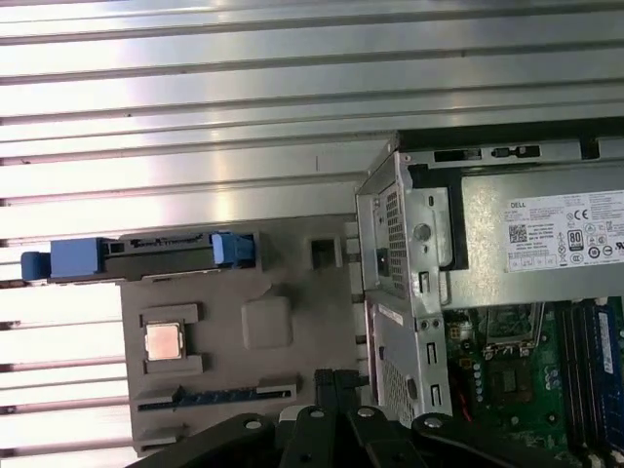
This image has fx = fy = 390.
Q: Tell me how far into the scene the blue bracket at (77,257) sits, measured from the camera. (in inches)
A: 8.5 inches.
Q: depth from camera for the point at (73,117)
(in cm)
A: 38.2 centimeters.
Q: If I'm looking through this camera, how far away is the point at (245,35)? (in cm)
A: 38.8 centimeters.
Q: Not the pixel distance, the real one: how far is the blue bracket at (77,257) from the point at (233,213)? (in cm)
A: 17.7 centimeters.
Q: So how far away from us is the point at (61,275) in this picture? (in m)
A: 0.214 meters.
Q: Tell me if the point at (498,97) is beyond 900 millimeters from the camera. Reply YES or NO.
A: NO.
